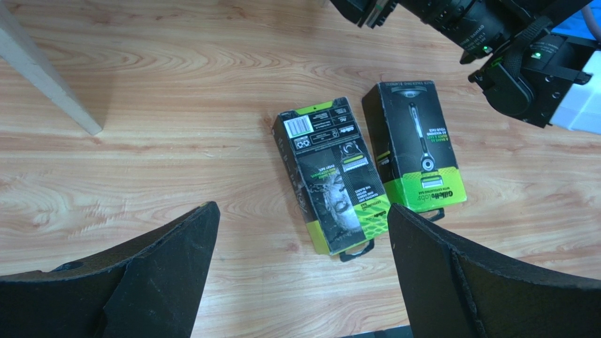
* **TCP lateral offset to the blue cloth near (573, 27):** 24 centimeters to the right
* **the blue cloth near (573, 27) approach depth from the jaw tips:** 19 centimeters
